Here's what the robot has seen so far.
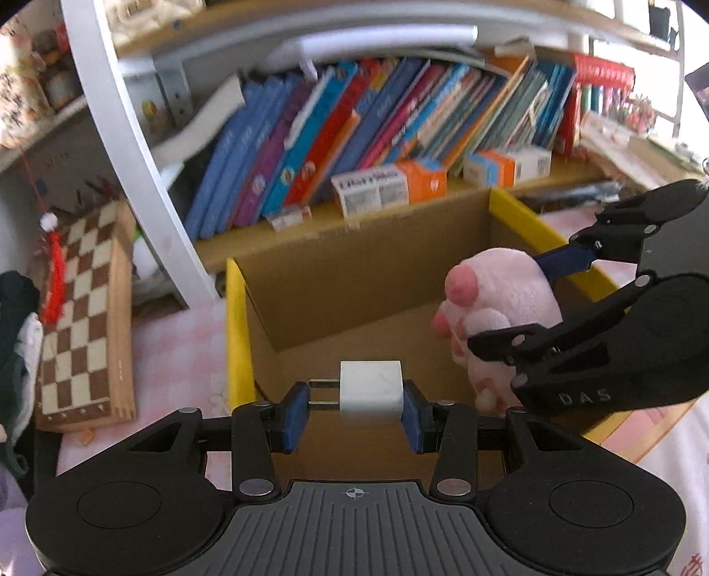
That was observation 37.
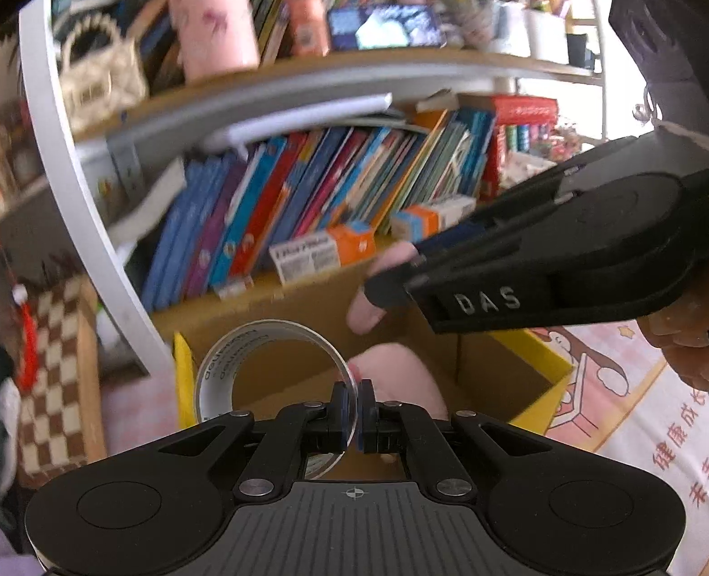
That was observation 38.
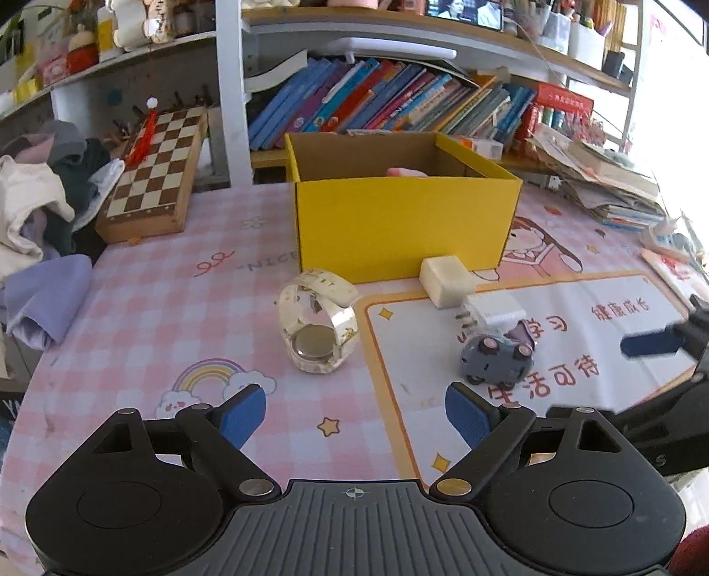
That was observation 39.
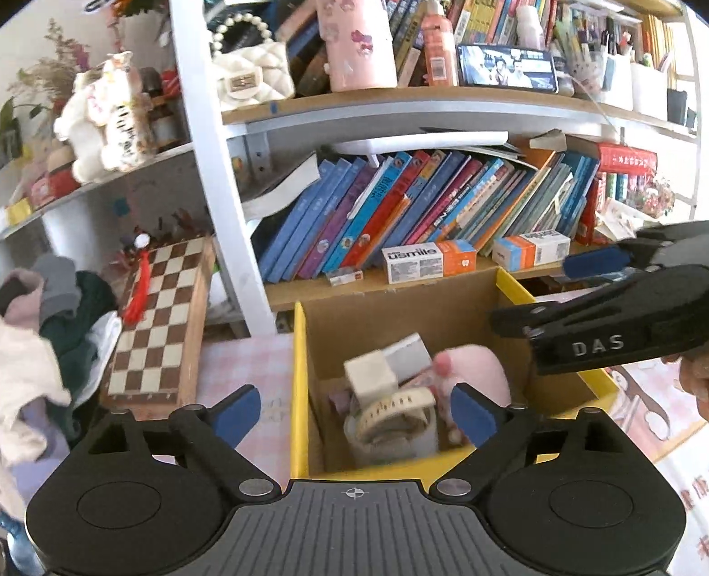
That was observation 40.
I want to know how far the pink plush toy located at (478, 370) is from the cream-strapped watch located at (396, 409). 92 mm
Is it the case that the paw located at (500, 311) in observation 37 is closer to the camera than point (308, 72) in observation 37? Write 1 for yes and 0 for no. 1
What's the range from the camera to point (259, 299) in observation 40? 481 mm
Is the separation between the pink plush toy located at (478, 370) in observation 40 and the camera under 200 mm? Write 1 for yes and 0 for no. 0
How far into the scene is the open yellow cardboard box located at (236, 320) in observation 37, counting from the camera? 205 mm
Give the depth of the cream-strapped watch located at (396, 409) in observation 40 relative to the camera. 251 mm
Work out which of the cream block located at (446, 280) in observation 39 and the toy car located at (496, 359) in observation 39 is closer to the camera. the toy car
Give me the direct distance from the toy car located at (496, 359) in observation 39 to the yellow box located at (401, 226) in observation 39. 153 mm
